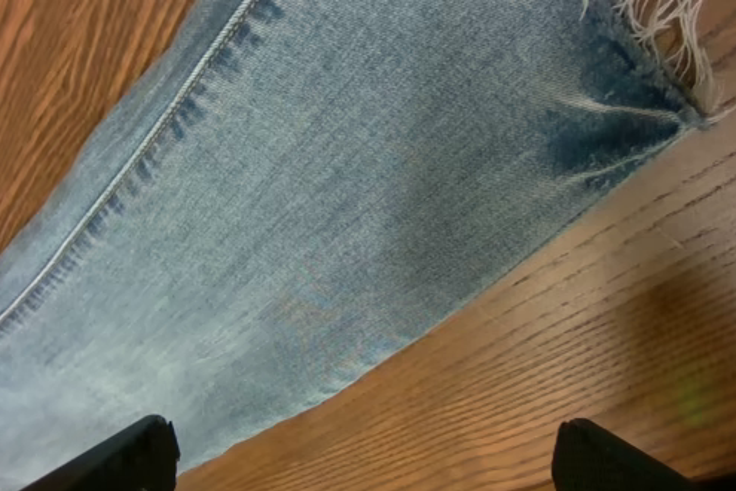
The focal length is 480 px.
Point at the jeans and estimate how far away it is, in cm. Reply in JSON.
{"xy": [354, 148], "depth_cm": 16.9}
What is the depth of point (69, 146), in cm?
21.0
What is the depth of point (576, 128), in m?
0.14
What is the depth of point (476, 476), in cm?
24.1
